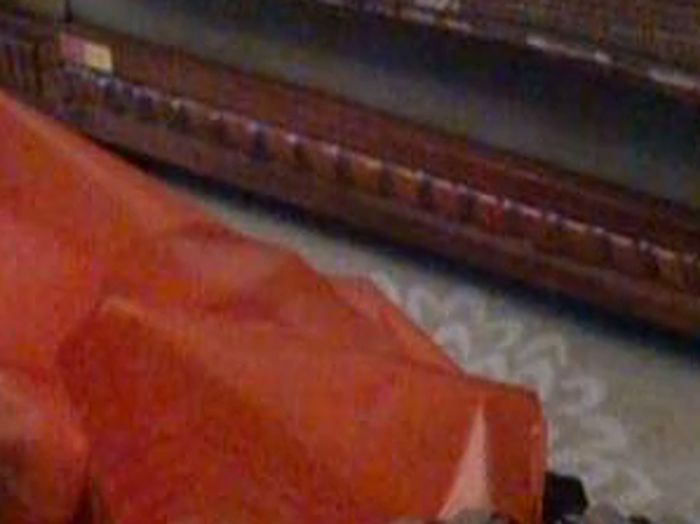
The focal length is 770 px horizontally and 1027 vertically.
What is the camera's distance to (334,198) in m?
0.726

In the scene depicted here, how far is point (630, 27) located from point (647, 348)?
31.7 centimetres

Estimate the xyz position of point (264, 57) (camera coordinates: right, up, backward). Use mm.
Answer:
(-73, 138, -706)

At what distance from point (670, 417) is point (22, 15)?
678mm

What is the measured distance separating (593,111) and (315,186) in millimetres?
264

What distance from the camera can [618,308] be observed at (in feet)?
2.127

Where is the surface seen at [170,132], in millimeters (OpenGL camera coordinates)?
(-168, 94, -770)

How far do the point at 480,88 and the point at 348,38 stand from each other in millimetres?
117

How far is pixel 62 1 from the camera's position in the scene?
77.1cm

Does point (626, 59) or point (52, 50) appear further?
point (52, 50)

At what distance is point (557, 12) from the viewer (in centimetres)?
48.9

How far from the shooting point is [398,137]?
679 mm

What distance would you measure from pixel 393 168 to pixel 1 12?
408mm

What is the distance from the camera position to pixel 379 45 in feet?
2.131

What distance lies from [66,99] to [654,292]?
0.580m

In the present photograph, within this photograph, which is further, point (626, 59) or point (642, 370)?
point (642, 370)

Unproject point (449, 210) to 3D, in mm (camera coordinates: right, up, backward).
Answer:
(91, 35, -676)

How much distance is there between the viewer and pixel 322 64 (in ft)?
2.242

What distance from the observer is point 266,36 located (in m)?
0.692

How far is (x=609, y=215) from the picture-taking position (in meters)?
0.622
